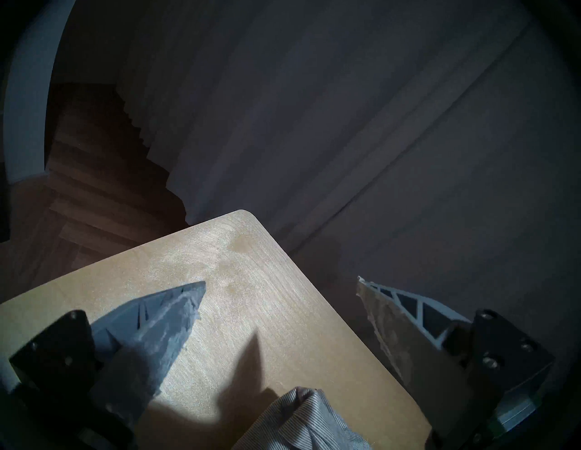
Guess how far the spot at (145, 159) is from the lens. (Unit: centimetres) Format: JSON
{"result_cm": 125.1}
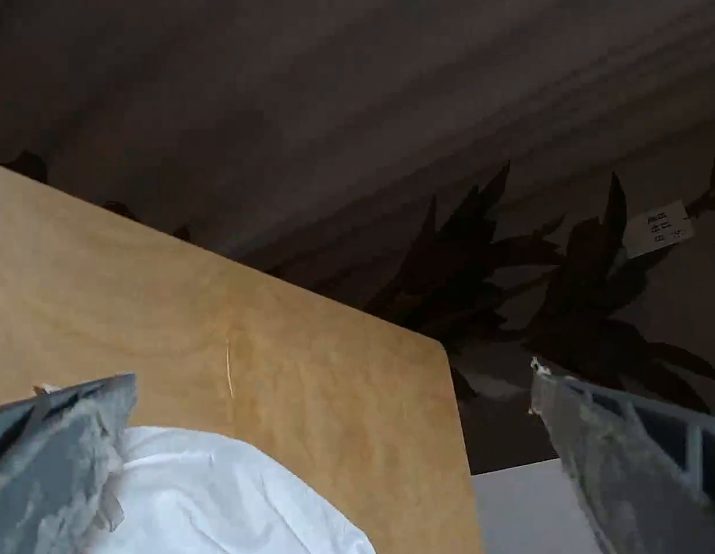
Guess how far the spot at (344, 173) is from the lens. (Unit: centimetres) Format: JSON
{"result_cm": 118.9}
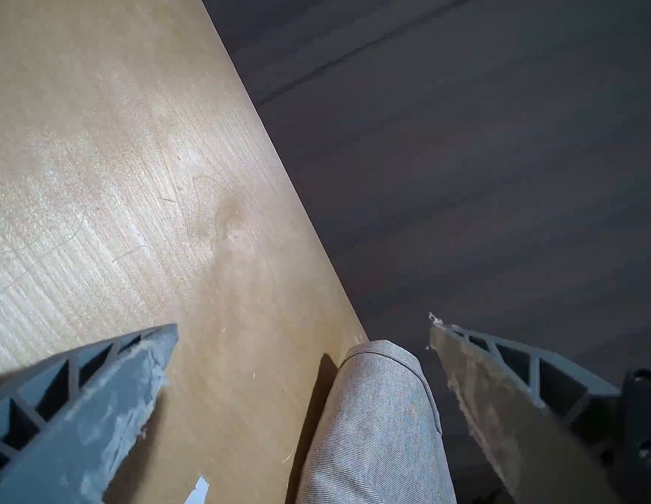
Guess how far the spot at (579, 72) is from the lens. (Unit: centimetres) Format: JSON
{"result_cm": 78.1}
